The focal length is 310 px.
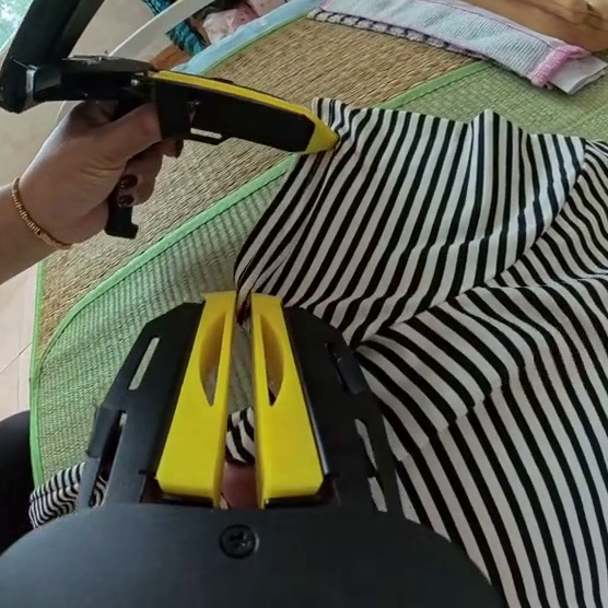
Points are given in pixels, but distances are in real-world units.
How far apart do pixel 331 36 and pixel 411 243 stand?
33.2 centimetres

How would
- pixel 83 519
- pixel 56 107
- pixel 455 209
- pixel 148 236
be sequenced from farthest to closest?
pixel 56 107 → pixel 148 236 → pixel 455 209 → pixel 83 519

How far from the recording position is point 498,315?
153mm

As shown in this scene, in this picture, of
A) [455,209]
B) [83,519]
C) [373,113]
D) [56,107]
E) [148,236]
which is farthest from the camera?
[56,107]

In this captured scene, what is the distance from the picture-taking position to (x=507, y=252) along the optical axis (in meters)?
0.158

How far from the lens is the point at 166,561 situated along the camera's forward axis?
0.122ft

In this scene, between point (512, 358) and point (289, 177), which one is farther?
point (289, 177)

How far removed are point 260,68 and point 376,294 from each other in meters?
0.355

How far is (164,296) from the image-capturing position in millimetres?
245

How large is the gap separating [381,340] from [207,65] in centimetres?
49.6

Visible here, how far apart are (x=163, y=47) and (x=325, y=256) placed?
3049 millimetres

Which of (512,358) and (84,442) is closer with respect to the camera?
(512,358)

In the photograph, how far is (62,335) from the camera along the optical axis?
0.907ft

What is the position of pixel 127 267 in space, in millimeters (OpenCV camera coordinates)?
(-181, -39, 279)

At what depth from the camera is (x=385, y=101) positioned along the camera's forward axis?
0.797 feet

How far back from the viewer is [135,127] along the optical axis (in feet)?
0.442

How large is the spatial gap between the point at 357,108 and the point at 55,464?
435 millimetres

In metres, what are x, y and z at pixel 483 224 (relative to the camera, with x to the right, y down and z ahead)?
(0.112, -0.047, 0.171)

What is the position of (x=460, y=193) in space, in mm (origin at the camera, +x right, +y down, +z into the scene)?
(106, -71, 185)

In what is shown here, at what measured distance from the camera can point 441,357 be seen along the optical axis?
153 millimetres

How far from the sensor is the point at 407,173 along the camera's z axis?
202 millimetres

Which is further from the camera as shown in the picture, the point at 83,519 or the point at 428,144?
the point at 428,144

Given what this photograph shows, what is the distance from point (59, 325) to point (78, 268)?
0.079 meters
